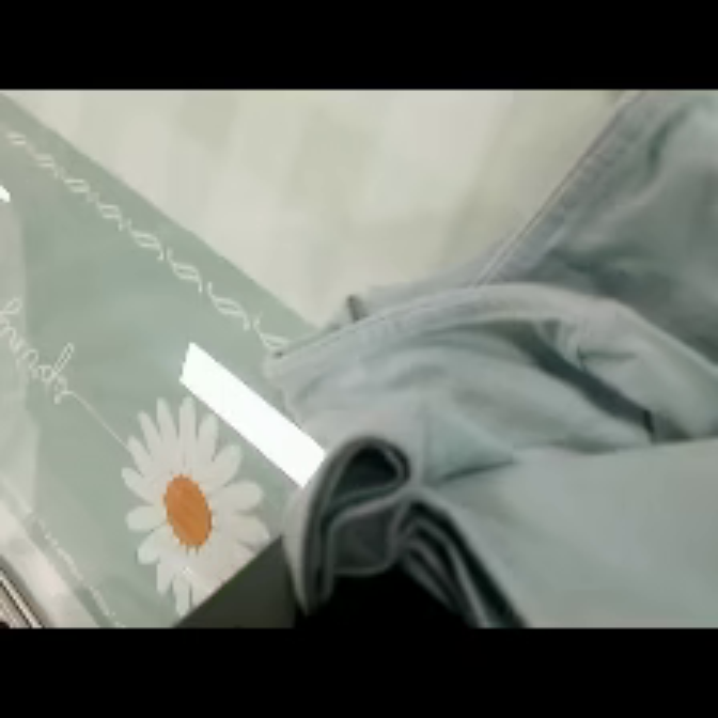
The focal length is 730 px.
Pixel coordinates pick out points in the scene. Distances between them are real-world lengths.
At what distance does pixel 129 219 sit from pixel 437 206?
200mm

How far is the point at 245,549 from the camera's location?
1.241 feet

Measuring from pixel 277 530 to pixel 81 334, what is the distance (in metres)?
0.189

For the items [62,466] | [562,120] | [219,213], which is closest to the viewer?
[562,120]

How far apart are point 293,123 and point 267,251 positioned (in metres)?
0.056

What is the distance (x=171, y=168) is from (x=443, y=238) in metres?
0.167

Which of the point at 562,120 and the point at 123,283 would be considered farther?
the point at 123,283

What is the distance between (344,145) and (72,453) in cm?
29.0

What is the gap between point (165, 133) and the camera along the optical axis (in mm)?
370

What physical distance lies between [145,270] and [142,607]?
0.206m

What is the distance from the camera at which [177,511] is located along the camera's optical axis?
414mm

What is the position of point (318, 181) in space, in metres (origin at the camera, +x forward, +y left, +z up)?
(0.306, -0.003, 0.091)

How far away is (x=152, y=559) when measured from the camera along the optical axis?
17.25 inches

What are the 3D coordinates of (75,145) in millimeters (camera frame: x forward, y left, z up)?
(425, 137, 146)

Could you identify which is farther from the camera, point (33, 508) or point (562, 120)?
point (33, 508)

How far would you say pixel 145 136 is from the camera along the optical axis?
38.1 centimetres

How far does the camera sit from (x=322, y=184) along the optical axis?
0.304m

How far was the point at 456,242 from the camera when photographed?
10.45 inches

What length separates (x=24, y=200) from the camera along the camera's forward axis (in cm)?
47.7

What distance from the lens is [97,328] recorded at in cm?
44.1

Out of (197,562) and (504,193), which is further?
(197,562)

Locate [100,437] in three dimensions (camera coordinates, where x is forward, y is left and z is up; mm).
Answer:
(456, 131, -24)

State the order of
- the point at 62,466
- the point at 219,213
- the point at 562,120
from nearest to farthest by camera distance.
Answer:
the point at 562,120 → the point at 219,213 → the point at 62,466
